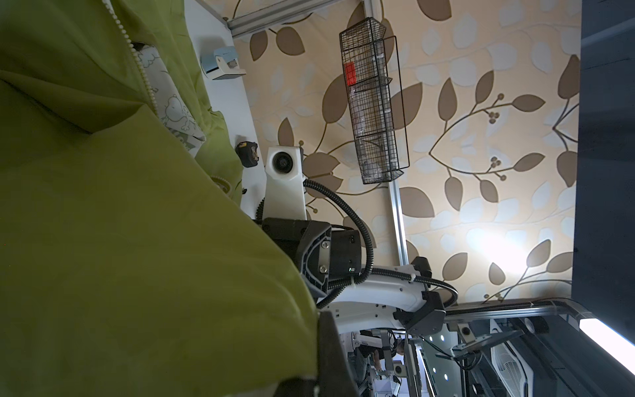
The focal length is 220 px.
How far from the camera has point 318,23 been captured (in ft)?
2.207

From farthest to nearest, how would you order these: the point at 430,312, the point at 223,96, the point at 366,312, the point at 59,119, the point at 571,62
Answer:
the point at 571,62, the point at 223,96, the point at 366,312, the point at 430,312, the point at 59,119

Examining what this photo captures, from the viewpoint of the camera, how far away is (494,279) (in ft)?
2.515

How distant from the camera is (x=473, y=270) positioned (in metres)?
0.770

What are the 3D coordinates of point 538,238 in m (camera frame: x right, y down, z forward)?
(0.716, 0.119, 0.715)

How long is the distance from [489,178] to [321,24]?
2.249 ft

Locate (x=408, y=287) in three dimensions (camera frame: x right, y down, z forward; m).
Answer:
(0.156, 0.142, 0.376)

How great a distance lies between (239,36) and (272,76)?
0.493 feet

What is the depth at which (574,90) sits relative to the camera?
0.614m

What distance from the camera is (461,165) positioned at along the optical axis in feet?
2.290

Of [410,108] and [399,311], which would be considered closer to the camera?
[399,311]

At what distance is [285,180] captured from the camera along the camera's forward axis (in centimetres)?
26.3

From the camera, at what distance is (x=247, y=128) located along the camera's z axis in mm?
652

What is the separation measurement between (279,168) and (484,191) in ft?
2.386

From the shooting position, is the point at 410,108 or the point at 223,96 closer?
the point at 223,96

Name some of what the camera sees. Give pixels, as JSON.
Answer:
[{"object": "jacket", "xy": [137, 241]}]

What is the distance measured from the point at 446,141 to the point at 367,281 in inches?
21.22

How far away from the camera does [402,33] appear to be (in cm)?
64.0
